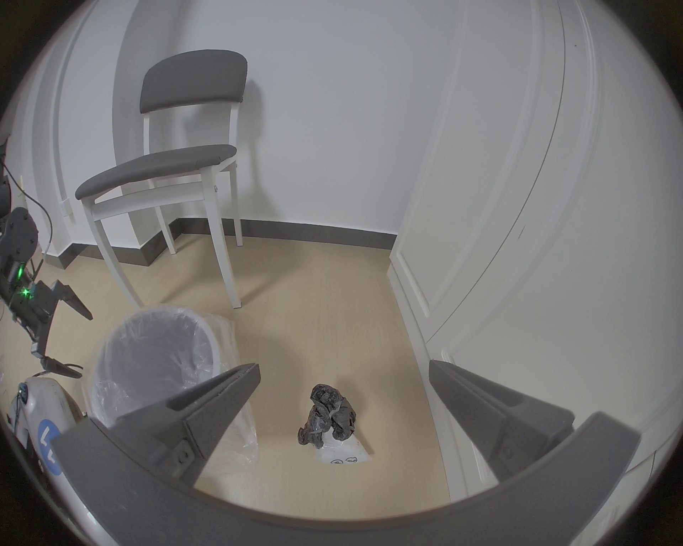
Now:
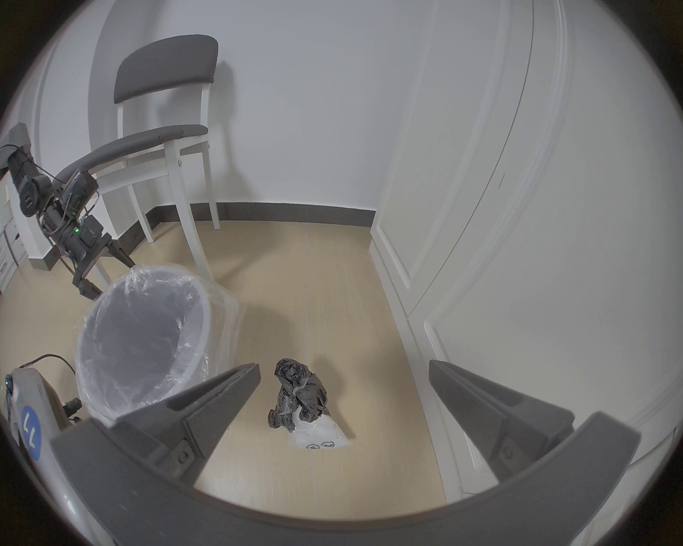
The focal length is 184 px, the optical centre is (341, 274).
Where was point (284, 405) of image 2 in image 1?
[315, 425]
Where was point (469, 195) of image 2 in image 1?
[490, 240]
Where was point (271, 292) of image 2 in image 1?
[296, 313]
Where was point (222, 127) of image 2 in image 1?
[249, 146]
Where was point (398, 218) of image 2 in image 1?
[419, 248]
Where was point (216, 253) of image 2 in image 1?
[240, 270]
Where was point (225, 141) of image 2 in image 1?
[252, 161]
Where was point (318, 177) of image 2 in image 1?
[341, 200]
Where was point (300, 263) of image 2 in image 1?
[322, 285]
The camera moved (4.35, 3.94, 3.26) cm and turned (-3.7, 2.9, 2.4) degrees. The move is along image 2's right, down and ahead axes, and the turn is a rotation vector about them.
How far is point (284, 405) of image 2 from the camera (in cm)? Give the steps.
Match in image 1: (315, 425)
Lens distortion: too large to triangulate
Depth by eye ≈ 25.4 cm
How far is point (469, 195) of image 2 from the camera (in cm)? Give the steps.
Match in image 1: (490, 240)
Lens distortion: too large to triangulate
Depth by eye ≈ 25.2 cm
